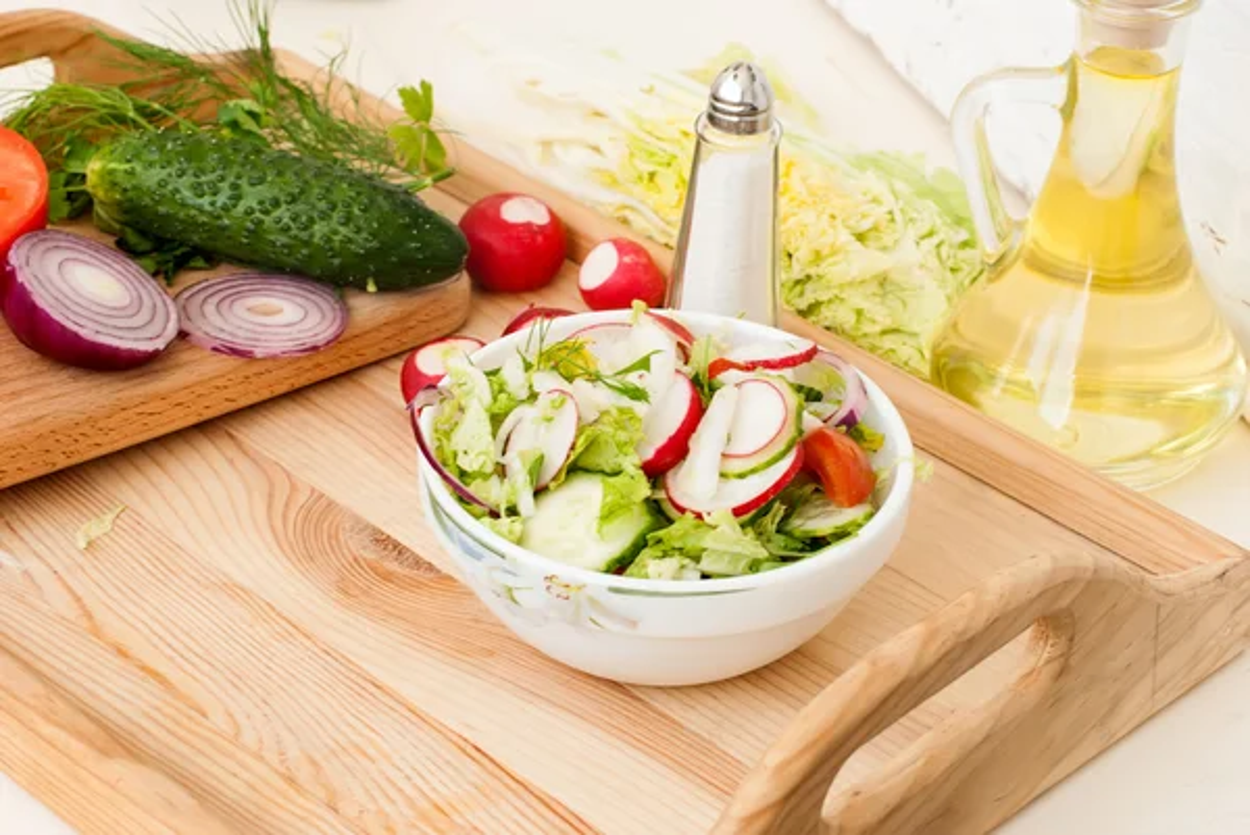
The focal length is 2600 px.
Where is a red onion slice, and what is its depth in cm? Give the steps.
Position in the image: (261, 315)
Edges: (180, 313), (346, 317)
Apparent span = √((346 − 180)² + (317 − 313)²) = 166 px
True span ≈ 5.6 cm
Distance from the camera = focal length × true span ÷ apparent span = 2600 × 5.6 ÷ 166 = 87.7 cm
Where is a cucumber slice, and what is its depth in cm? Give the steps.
Position in the image: (582, 525)
Edges: (528, 519), (653, 529)
Apparent span = √((653 − 528)² + (529 − 519)²) = 125 px
True span ≈ 3.5 cm
Distance from the camera = focal length × true span ÷ apparent span = 2600 × 3.5 ÷ 125 = 72.8 cm
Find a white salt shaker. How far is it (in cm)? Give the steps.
Position in the image: (732, 203)
Edges: (721, 313), (744, 61)
Apparent span = √((744 − 721)² + (313 − 61)²) = 253 px
True span ≈ 8.4 cm
Distance from the camera = focal length × true span ÷ apparent span = 2600 × 8.4 ÷ 253 = 86.3 cm
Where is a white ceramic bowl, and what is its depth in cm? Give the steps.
Position in the image: (671, 609)
Edges: (467, 579), (892, 550)
Apparent span = √((892 − 467)² + (579 − 550)²) = 426 px
True span ≈ 11.8 cm
Distance from the camera = focal length × true span ÷ apparent span = 2600 × 11.8 ÷ 426 = 72.0 cm
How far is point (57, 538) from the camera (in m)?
0.809
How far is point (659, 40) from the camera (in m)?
1.240
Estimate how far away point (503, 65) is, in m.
1.097
